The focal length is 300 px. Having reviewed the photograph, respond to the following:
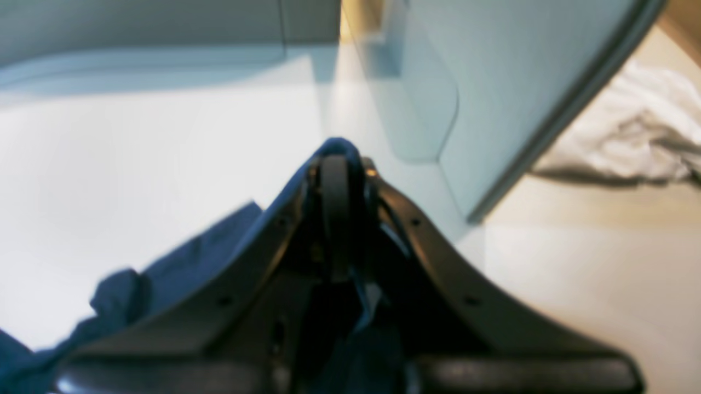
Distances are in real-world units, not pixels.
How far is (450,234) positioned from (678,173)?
1.279ft

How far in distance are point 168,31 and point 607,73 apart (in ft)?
1.931

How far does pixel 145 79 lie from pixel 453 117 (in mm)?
456

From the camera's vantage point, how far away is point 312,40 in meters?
0.557

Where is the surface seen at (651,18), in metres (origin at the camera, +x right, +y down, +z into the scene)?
(0.157, -0.094, 0.153)

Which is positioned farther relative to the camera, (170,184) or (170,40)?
(170,40)

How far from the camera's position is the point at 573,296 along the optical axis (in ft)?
1.028

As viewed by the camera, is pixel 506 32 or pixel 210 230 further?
pixel 210 230

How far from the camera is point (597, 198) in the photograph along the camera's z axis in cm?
39.6

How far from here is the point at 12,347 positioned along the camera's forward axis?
0.786ft

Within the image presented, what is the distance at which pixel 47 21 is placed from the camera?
44.3 cm

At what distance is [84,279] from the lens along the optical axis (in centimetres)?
28.1

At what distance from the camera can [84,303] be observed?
0.883 ft

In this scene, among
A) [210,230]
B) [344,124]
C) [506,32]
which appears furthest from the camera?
[344,124]

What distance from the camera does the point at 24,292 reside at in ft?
0.883

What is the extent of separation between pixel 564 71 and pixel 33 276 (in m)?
0.474

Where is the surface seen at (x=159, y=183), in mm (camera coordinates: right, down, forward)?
(-225, -16, 351)

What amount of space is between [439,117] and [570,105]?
0.186 m

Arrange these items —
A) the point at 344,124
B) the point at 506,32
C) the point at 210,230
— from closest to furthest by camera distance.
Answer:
the point at 506,32
the point at 210,230
the point at 344,124

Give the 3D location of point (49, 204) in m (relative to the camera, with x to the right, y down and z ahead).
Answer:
(-0.329, 0.008, 0.322)

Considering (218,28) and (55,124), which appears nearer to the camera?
(55,124)

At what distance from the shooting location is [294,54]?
0.534 m

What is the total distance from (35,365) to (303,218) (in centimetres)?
30.0
